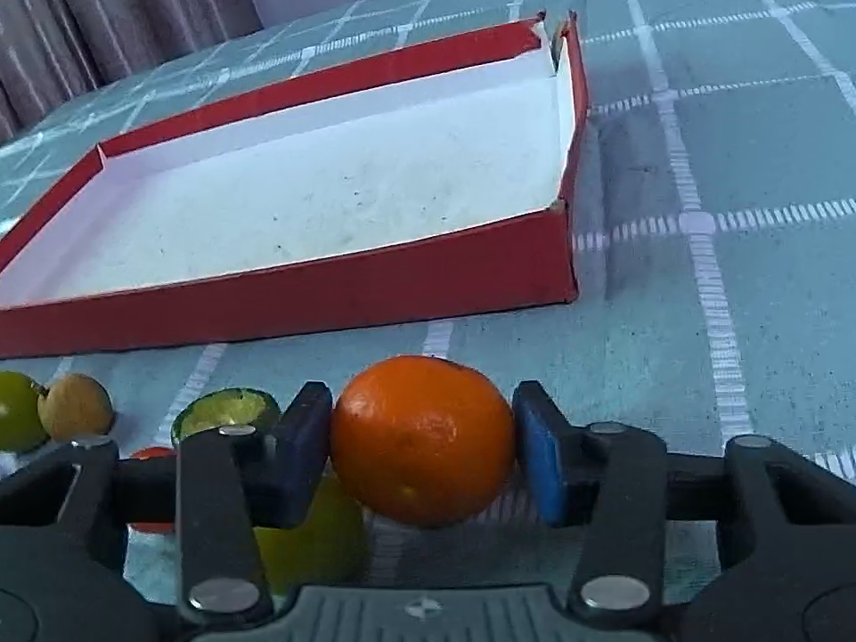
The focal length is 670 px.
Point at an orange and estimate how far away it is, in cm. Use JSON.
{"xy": [420, 432], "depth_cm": 12.2}
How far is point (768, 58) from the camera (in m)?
0.31
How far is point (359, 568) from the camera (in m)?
0.14
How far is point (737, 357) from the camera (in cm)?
16.8
